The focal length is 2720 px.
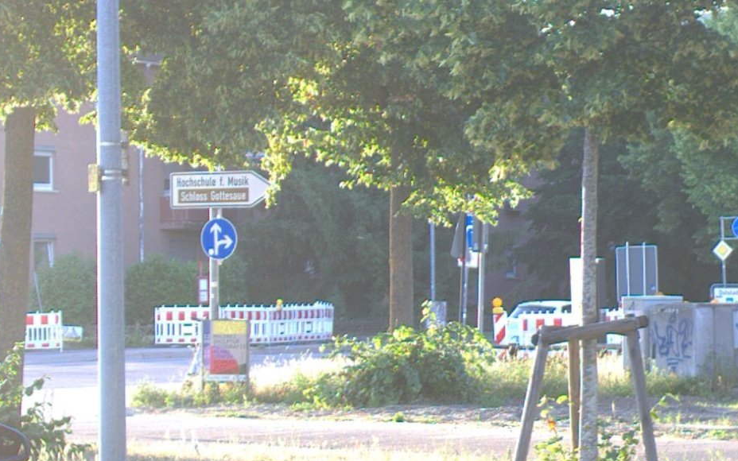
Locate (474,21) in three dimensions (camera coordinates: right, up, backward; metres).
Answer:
(0.62, 1.22, -16.13)

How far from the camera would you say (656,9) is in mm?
15256

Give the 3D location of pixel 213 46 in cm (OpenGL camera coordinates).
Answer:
(-133, 156, -2335)

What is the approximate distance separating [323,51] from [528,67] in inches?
242

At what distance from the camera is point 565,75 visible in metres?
15.7

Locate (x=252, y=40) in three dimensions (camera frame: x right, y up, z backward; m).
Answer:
(-0.92, 1.49, -21.63)

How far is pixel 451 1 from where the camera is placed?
16.1 metres

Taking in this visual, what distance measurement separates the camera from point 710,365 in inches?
1394

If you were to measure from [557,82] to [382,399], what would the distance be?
784 inches

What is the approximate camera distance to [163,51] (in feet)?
74.4

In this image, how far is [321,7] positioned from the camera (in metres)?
22.7

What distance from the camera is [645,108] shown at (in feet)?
50.9

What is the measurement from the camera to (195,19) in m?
22.8

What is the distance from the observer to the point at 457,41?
16221mm
